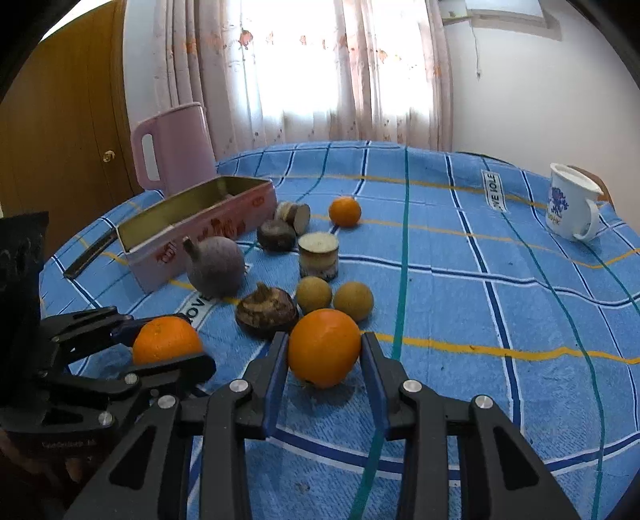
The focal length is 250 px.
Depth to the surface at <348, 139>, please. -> 132 centimeters.
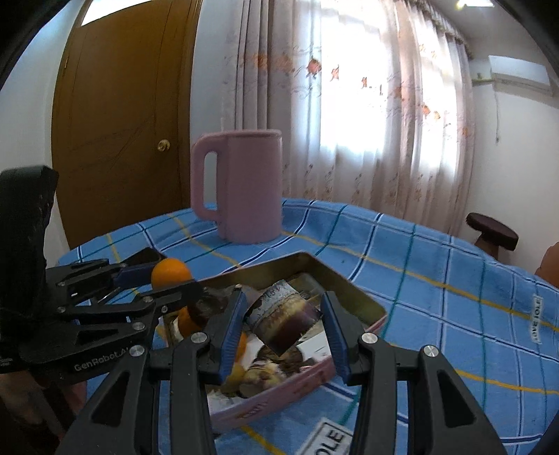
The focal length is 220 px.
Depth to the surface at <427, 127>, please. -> 119 centimeters.
